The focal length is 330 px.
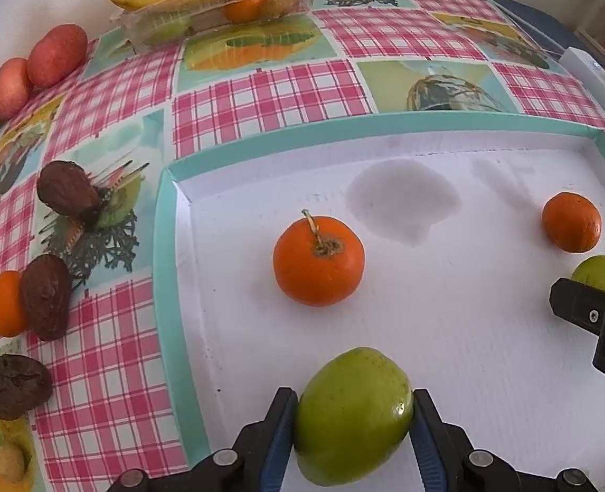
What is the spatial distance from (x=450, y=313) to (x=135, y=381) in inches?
5.96

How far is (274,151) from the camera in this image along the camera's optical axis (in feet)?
0.502

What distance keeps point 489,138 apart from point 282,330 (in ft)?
0.526

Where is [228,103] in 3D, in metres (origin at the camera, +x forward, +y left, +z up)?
(0.193, 0.049, 0.093)

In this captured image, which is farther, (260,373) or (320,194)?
(320,194)

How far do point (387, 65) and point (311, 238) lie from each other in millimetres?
163

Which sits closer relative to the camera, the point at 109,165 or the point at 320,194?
the point at 320,194

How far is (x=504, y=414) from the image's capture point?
0.111 metres

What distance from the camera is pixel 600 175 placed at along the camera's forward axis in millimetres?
165

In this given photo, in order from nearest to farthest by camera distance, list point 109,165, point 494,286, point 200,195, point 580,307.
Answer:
point 580,307, point 494,286, point 200,195, point 109,165

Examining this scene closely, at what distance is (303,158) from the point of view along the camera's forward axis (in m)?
0.161

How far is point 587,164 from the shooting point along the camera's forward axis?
0.174 m

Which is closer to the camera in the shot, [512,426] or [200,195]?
[512,426]

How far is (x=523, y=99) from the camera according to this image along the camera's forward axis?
0.644 feet

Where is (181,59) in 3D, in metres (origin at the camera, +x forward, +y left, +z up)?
(0.224, 0.103, 0.157)

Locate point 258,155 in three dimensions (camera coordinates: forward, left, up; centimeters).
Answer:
(15.3, 2.2, 4.4)

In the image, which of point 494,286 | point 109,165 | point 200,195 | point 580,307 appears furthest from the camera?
point 109,165

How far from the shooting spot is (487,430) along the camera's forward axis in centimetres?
10.9

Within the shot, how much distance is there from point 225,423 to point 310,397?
50 millimetres

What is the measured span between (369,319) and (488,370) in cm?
6.1

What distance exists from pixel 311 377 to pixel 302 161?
4.06 inches

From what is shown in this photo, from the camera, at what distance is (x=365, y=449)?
0.081 m

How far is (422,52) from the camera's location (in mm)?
211
